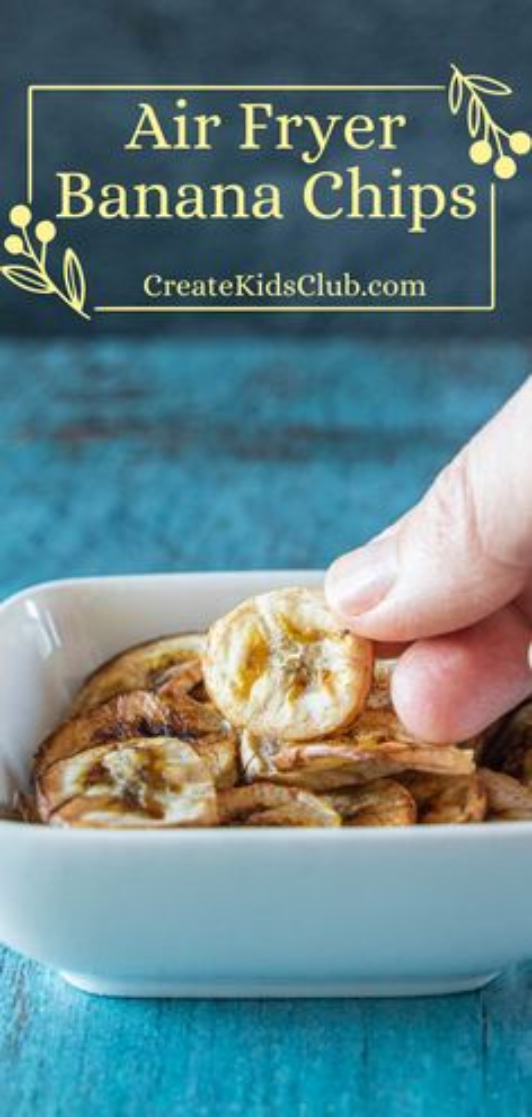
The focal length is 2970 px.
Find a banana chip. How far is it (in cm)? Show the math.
Position in the image: (350, 754)
Endpoints: (242, 761), (470, 750)
Size in the image = √((470 - 242)² + (761 - 750)²) = 228 px
Actual size ≈ 3.5 cm
Depth = focal length · actual size / size in the image = 2970 · 3.5 / 228 = 45.6 cm
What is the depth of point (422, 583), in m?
0.45
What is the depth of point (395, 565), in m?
0.46
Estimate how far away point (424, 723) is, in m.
0.46
